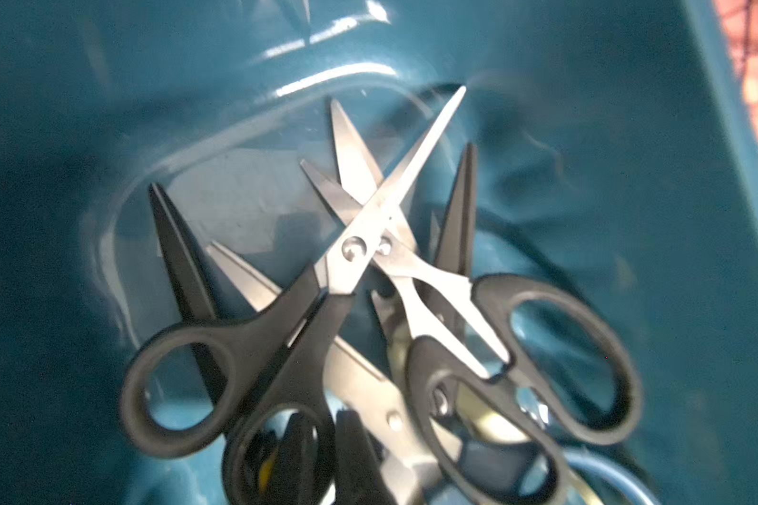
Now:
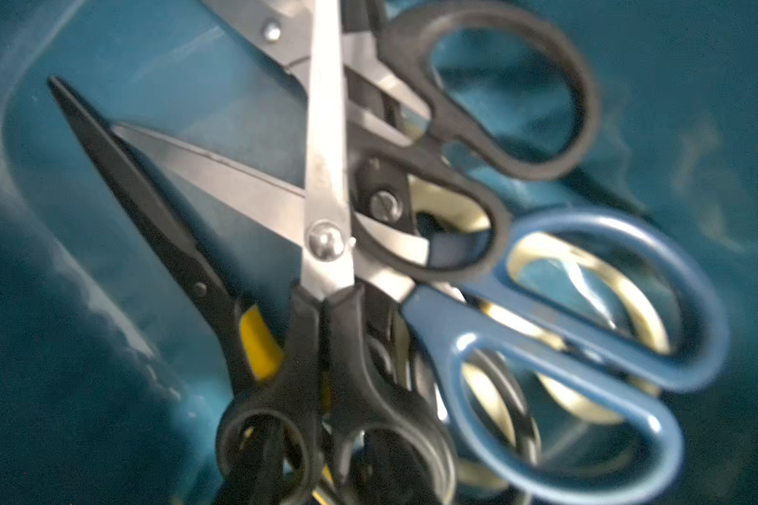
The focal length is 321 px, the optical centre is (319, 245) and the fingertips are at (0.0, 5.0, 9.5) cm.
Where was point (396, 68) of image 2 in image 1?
[488, 316]
